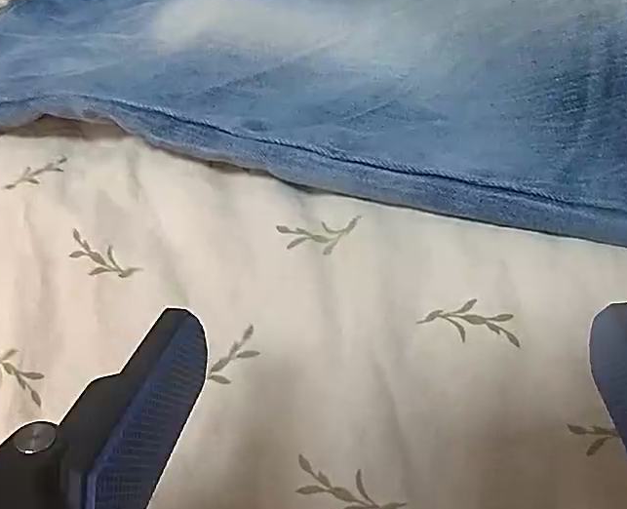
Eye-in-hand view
Out of the soft leaf-print quilt at [391, 461] and the jeans at [489, 82], closest to the camera is the soft leaf-print quilt.
The estimated distance from the surface at [570, 278] to the soft leaf-print quilt at [391, 461] is 0.075 m.
In this image, the depth of the surface at [570, 278] is roughly 0.167 m.
